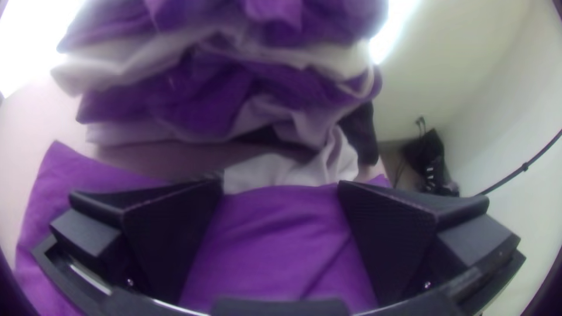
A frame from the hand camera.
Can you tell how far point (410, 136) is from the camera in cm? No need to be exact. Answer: Approximately 115 centimetres.
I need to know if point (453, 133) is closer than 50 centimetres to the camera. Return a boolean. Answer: False
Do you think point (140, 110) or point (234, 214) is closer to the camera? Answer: point (234, 214)
